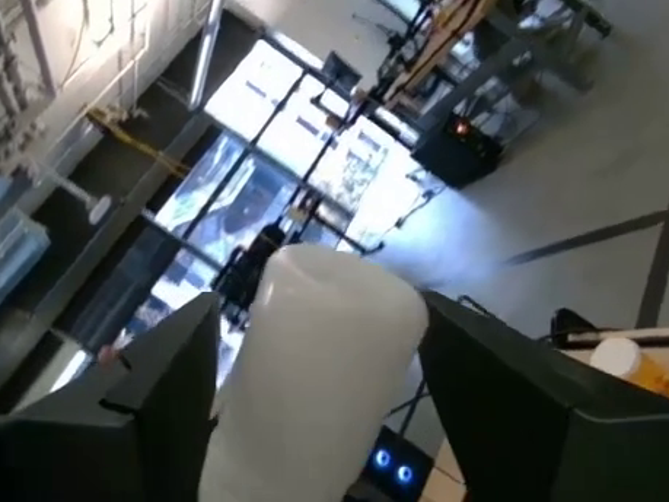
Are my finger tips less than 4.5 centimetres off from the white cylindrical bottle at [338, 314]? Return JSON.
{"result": true}
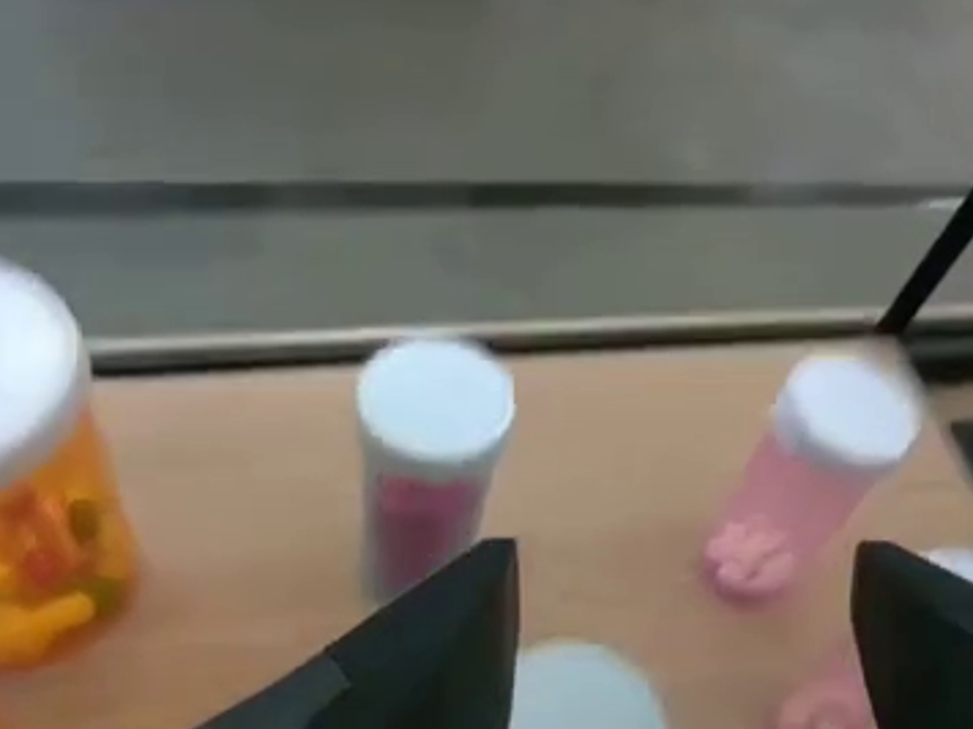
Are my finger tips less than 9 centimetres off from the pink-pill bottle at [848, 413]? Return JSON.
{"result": true}
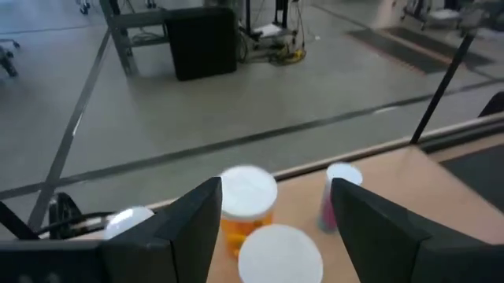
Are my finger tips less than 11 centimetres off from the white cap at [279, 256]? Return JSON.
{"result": true}
